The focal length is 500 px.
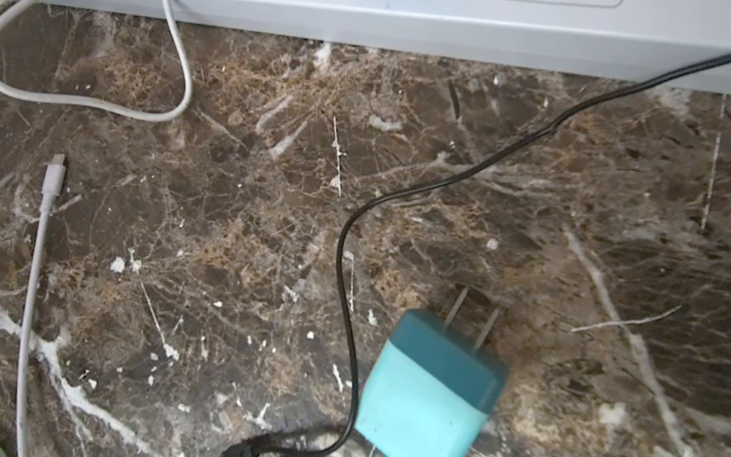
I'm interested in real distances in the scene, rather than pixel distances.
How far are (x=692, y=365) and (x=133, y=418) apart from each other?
0.24m

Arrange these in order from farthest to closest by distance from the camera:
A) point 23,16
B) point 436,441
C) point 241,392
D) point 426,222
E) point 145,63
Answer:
point 23,16
point 145,63
point 241,392
point 426,222
point 436,441

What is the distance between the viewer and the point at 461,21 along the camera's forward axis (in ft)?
0.59

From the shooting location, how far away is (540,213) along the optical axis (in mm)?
189

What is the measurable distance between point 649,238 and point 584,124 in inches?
1.79

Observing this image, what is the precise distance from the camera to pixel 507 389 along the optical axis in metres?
0.18

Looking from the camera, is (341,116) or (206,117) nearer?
(341,116)

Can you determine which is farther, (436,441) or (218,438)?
(218,438)

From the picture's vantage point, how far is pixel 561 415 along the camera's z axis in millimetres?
177

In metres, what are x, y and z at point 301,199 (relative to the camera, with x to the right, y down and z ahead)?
(-0.029, -0.013, 0.228)

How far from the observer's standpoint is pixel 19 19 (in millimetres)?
327

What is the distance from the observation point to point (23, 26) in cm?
32.4

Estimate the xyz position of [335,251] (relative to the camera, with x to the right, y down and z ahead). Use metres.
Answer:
(-0.013, 0.009, 0.218)

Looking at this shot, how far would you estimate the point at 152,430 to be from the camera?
9.49 inches

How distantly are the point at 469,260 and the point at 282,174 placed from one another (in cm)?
9.6

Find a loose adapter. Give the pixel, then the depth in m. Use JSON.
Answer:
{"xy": [437, 395], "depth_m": 0.166}

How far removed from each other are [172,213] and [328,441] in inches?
5.19

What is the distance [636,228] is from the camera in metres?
0.18

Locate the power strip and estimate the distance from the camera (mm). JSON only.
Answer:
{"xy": [430, 9], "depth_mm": 183}
